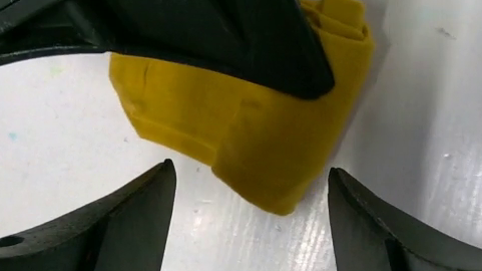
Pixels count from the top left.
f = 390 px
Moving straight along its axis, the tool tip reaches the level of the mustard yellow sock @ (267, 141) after 1.4 cm.
